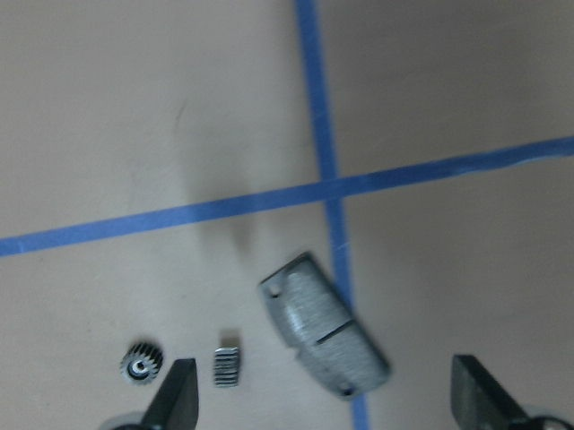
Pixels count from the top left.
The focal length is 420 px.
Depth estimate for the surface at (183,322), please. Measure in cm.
About 23.9 cm.
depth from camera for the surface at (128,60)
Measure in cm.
About 20.7 cm.
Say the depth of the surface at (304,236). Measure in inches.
About 8.9 in.
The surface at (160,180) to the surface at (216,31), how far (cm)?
About 8.0 cm.
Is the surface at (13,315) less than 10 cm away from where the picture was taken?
No.
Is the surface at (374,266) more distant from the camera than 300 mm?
No.
